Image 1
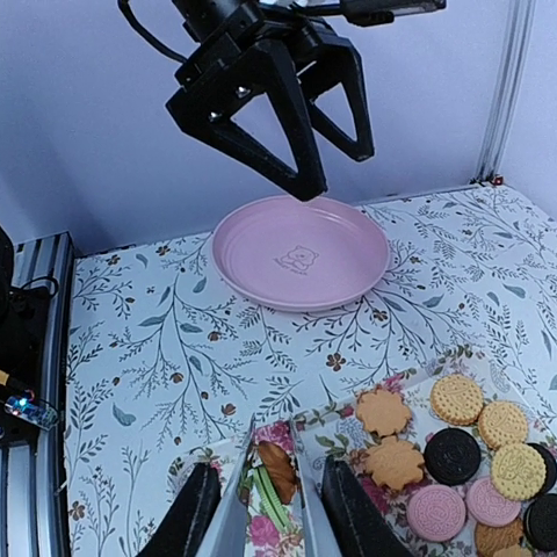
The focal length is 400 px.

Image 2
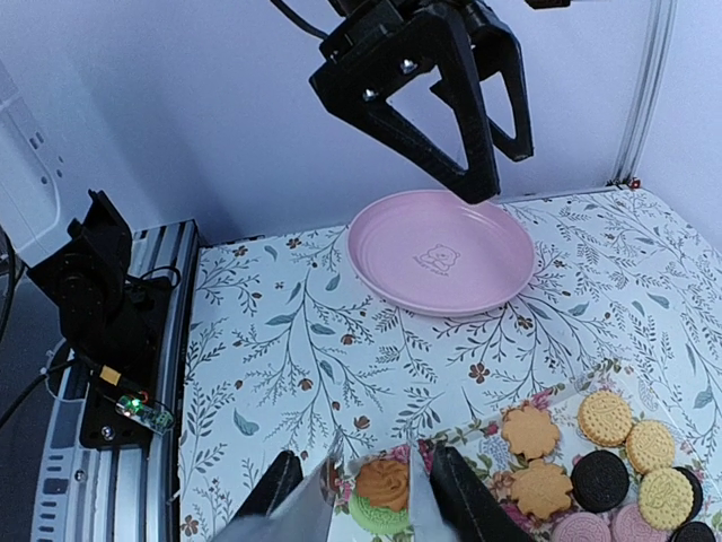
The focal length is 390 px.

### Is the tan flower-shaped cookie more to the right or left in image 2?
Right.

